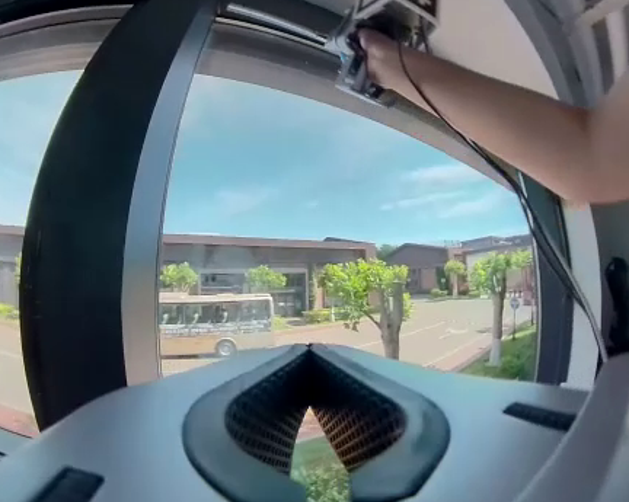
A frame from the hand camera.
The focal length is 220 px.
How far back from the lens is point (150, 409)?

4.6 cm

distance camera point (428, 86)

17.2 cm

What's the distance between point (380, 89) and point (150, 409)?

35.0 cm

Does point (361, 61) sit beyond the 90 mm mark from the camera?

yes

